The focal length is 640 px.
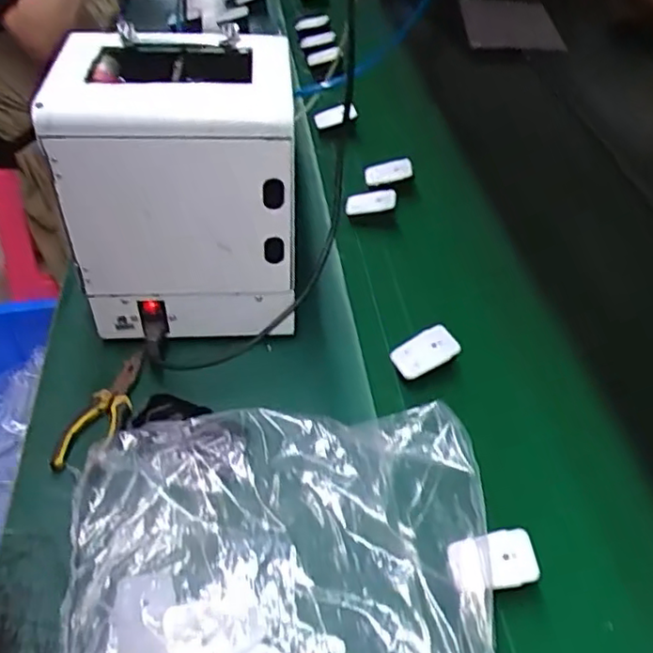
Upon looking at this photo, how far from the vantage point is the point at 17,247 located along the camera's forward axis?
62.2 cm

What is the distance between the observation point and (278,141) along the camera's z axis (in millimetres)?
540

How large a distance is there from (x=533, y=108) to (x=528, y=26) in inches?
6.96

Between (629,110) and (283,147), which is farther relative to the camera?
(629,110)

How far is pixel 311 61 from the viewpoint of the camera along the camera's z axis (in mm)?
1215

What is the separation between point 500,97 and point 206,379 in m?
1.110

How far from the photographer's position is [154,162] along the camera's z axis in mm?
551

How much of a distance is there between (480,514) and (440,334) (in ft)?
0.663

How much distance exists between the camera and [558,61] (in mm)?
1392

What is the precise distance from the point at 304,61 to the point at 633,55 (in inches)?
28.13

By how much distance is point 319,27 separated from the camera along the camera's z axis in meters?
1.260

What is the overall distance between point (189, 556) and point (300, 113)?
26.02 inches

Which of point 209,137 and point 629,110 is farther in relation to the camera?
point 629,110

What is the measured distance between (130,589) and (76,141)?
375mm

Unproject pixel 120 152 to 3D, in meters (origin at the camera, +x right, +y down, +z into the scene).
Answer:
(-0.175, -0.148, 0.543)

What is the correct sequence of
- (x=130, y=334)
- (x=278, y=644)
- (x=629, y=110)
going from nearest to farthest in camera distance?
(x=278, y=644), (x=130, y=334), (x=629, y=110)

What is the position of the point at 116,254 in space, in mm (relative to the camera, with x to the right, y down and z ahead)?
(-205, -71, 623)

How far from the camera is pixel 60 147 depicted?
539 mm

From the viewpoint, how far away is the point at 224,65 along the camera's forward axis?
59.4cm

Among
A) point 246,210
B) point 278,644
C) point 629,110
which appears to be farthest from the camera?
point 629,110

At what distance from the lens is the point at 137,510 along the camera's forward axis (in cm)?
55.0

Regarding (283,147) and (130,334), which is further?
(130,334)

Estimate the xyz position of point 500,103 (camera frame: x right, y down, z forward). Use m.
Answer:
(0.407, -0.521, 1.490)
